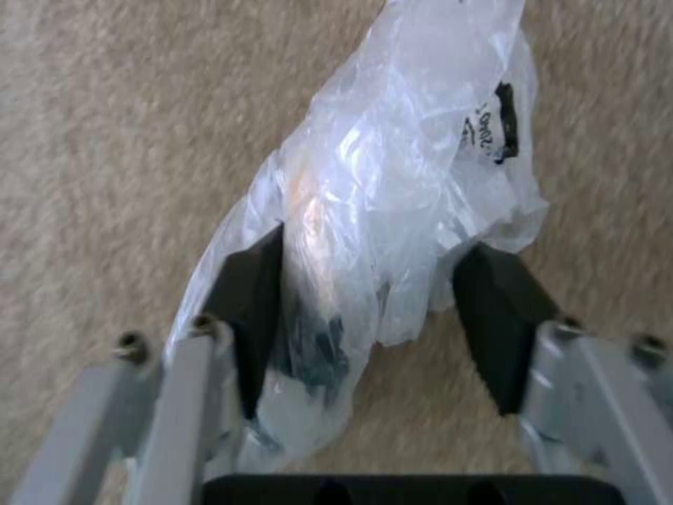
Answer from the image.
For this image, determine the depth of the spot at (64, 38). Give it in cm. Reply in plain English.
16.4 centimeters, roughly.
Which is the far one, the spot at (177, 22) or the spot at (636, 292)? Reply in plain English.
The spot at (177, 22), it's more distant.
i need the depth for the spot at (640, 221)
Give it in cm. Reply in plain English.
The depth is 11.0 centimeters.
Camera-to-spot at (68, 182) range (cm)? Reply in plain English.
I'd say 16.2 centimeters.
